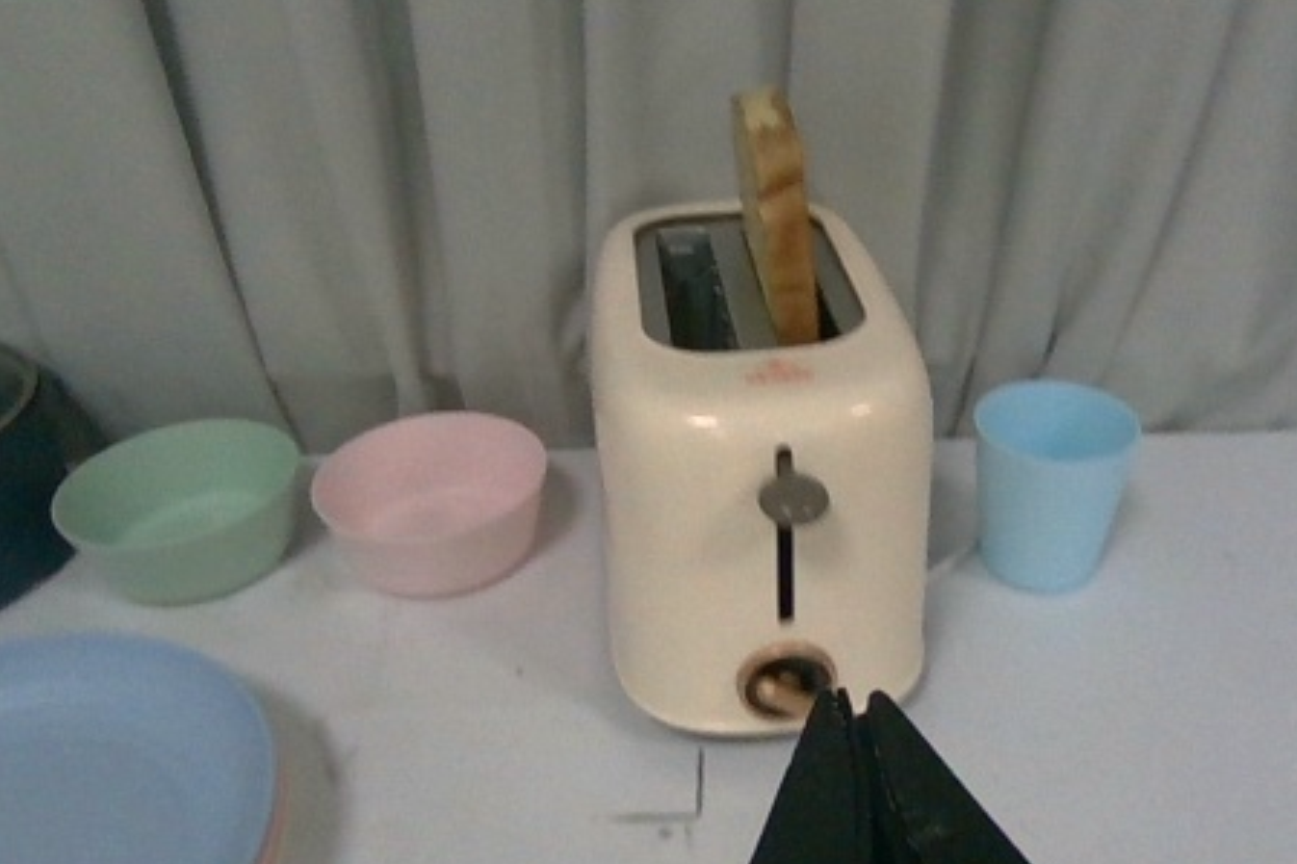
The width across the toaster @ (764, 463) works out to 12.3 cm.
